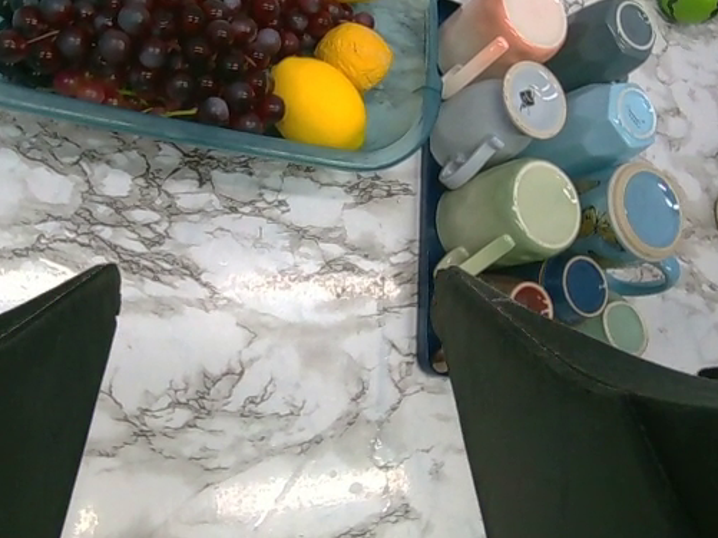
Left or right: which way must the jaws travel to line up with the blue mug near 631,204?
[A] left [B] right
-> [B]
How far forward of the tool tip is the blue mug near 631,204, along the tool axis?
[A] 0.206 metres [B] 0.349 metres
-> [A]
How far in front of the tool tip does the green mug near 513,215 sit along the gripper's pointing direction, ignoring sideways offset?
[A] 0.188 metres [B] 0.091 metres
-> [A]
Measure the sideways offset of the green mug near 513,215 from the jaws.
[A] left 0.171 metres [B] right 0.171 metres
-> [B]
